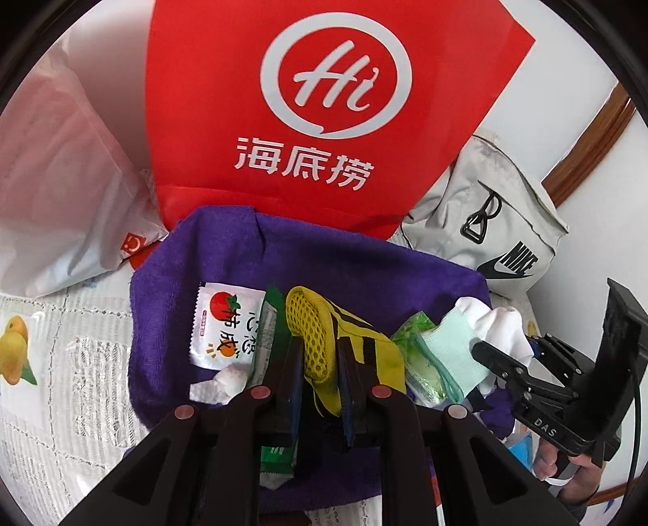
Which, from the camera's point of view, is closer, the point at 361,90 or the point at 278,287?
the point at 361,90

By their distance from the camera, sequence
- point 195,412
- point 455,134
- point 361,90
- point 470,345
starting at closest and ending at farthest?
point 195,412 → point 361,90 → point 455,134 → point 470,345

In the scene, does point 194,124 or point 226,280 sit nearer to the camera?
point 194,124

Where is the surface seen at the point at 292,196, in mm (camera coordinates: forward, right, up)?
(182, -21, 65)

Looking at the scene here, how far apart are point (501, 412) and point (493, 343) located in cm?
10.7

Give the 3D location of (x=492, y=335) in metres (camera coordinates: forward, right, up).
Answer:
(0.170, 0.146, -0.046)

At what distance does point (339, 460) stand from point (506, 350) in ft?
0.521

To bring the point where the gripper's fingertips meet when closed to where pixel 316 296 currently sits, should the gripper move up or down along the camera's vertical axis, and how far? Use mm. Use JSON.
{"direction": "up", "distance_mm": 26}

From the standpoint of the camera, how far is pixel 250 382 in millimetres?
137

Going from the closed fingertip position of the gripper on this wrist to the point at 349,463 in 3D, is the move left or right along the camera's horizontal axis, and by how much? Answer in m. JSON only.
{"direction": "right", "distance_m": 0.022}

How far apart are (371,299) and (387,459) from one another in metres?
0.184

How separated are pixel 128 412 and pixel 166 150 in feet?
0.601

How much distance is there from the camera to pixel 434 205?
253 millimetres

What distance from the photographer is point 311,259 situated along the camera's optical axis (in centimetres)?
22.1

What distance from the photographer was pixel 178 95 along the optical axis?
9.5cm

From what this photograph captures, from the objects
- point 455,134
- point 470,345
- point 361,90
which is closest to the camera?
point 361,90

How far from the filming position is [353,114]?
0.124 metres

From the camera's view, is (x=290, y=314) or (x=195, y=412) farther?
(x=290, y=314)

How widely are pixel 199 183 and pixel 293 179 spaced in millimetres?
70

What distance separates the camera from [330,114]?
0.124m

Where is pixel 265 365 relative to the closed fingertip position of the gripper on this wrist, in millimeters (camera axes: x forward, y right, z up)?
(17, -34, -18)

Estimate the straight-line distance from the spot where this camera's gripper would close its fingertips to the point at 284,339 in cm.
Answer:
3.7

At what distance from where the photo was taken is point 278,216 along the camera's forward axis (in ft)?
0.649

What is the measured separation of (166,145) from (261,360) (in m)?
0.157

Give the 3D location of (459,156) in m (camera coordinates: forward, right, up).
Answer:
(0.211, 0.149, 0.133)

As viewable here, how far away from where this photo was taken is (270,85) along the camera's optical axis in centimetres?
10.3

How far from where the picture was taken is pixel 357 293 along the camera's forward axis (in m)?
0.229
